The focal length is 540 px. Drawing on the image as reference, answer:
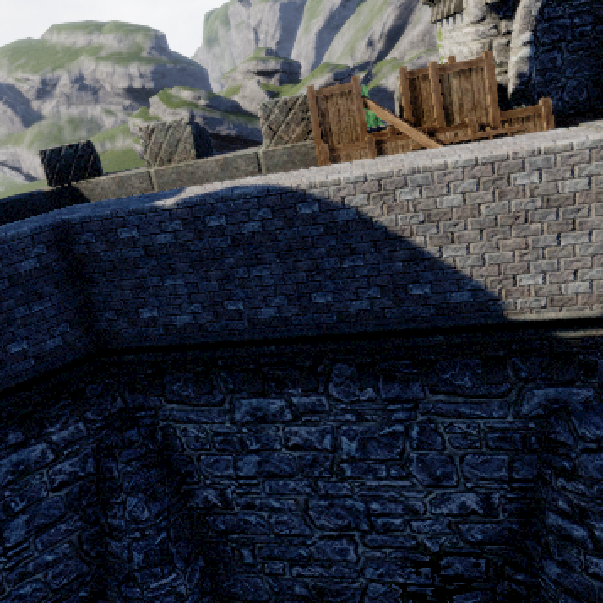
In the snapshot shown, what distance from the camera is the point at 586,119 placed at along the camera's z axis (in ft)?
47.4

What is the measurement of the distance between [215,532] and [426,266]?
293 inches

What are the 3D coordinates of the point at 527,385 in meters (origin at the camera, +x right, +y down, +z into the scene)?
(3.58, 1.30, 9.78)

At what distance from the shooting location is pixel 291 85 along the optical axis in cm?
7017

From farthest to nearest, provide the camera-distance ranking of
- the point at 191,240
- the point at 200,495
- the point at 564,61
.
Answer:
1. the point at 564,61
2. the point at 200,495
3. the point at 191,240

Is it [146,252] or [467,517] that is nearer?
[146,252]

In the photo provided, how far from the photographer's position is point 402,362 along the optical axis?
9.83 m

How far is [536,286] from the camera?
8524 mm

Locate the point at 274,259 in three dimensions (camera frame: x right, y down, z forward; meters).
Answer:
(-0.47, -0.70, 8.72)

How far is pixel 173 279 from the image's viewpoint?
905 centimetres

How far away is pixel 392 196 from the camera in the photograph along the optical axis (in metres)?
8.14

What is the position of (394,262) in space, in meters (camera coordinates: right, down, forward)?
(1.35, -0.63, 8.56)

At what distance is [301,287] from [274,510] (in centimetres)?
519

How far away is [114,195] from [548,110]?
9.56 meters

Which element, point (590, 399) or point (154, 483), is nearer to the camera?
point (590, 399)

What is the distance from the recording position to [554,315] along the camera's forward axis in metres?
8.65

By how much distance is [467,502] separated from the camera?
35.7 ft

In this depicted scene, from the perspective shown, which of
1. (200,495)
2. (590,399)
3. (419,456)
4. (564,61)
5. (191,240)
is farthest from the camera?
(564,61)

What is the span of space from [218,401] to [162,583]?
3.91 metres

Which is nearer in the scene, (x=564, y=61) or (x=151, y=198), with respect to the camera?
(x=151, y=198)

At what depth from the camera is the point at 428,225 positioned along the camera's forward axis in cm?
828

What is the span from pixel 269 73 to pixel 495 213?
7111 centimetres

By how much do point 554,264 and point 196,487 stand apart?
7.91m
